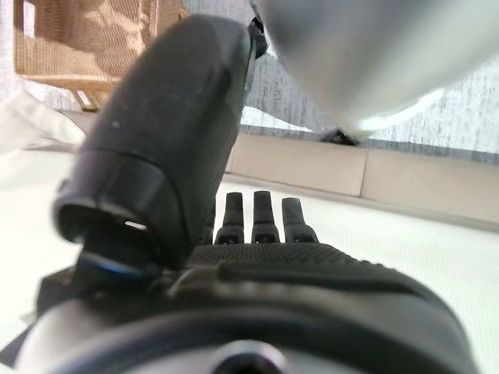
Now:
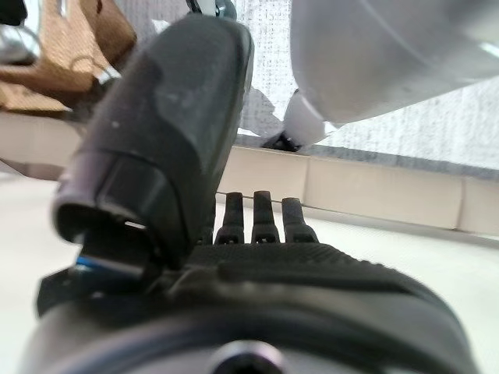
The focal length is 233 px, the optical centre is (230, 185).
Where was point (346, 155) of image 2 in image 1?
[412, 150]
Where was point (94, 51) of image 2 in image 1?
hidden
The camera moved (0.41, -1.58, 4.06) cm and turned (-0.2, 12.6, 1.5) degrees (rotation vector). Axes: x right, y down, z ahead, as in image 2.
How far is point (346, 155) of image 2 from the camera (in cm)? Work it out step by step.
Match in image 1: (412, 150)
Lens distortion: small
Without the rotation = (412, 150) rotated by (0.2, -12.6, -1.5) degrees = (340, 150)
Parallax in x = 340 - 346 = -6 px, too small to triangulate
Depth by eye ≈ 56.2 cm
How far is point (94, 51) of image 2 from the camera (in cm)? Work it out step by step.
Match in image 1: hidden, so can't triangulate
Depth by eye ≈ 45.5 cm
